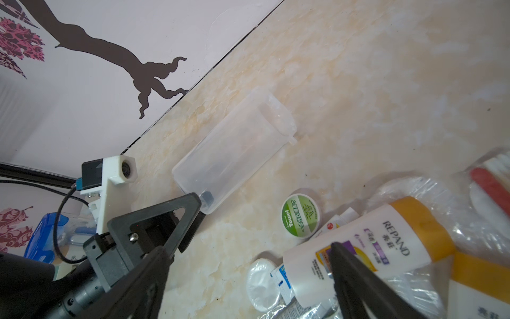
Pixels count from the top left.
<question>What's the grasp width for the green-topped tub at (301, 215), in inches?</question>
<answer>2 in or so.</answer>
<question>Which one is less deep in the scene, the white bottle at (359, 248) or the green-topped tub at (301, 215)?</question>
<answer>Pretty sure it's the white bottle.</answer>
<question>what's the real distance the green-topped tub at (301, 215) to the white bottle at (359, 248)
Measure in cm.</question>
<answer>Just about 7 cm.</answer>
